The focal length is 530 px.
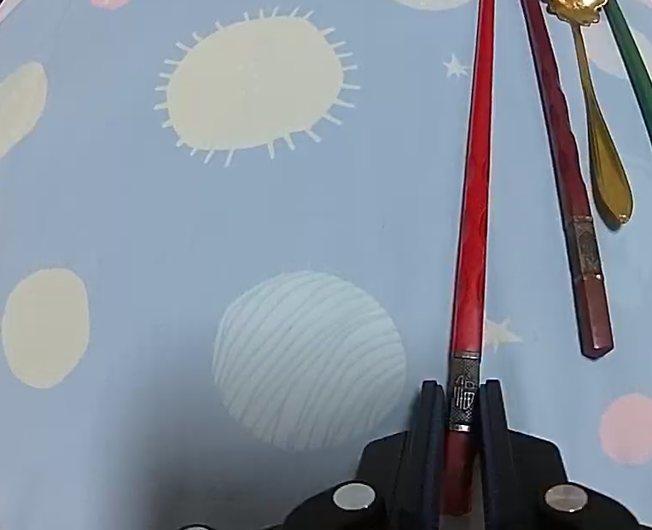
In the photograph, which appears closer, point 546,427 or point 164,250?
point 546,427

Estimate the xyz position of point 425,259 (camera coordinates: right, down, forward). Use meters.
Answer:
(0.027, -0.002, 0.139)

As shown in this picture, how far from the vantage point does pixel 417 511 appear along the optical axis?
78 mm

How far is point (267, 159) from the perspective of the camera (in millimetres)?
156

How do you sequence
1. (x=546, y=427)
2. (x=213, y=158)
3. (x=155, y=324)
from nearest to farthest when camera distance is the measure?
(x=546, y=427) < (x=155, y=324) < (x=213, y=158)

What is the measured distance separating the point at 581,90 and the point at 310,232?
10.7 cm

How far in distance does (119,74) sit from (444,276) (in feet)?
0.450

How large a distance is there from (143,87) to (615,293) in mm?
168

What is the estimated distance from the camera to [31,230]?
0.501 feet

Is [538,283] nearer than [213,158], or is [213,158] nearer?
[538,283]

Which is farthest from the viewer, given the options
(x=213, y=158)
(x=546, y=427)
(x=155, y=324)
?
(x=213, y=158)

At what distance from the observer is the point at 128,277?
14.4cm

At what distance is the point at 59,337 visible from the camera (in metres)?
0.138

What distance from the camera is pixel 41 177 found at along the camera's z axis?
160 mm

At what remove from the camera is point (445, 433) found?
115 mm

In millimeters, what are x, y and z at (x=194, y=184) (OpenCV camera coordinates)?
(-40, -23, 154)

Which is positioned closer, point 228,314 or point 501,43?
point 228,314

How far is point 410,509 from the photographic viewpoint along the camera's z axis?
79mm

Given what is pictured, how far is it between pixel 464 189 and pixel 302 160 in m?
0.049

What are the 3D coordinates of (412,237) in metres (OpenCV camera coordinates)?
(0.024, -0.007, 0.142)

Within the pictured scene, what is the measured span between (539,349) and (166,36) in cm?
16.9

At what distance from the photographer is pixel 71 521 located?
0.118 meters

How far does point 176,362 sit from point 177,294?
0.061 ft
